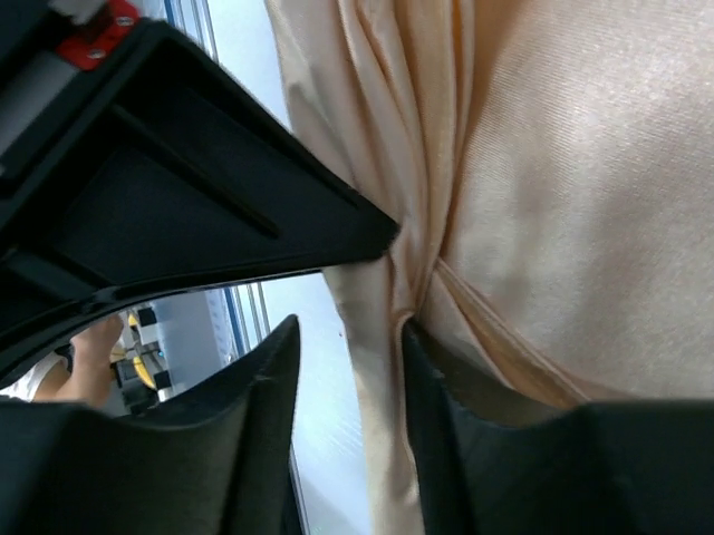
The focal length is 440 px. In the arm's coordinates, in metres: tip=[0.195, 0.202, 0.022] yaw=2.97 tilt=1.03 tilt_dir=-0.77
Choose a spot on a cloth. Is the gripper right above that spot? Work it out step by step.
Cloth: at (531, 136)
Spot straight below the gripper: (349, 329)
Error right in the image ~ 0.048 m
Error up in the image ~ 0.065 m
Image right, in the arm's axes = (cos(yaw), sin(yaw)) = (cos(2.97), sin(2.97)) = (-0.985, 0.171)
Image up, in the arm's axes = (-sin(yaw), cos(yaw)) = (-0.171, -0.985)
Move = error right * image right + error up * image up = 0.048 * (-0.985, 0.171) + 0.065 * (-0.171, -0.985) = (-0.058, -0.056) m
Goal = tip + move = (0.195, 0.202) + (-0.058, -0.056) = (0.137, 0.146) m
Distance to move = sqrt((-0.058)**2 + (-0.056)**2) = 0.081 m
Lined up (within 0.02 m)? 0.081 >= 0.02, so no
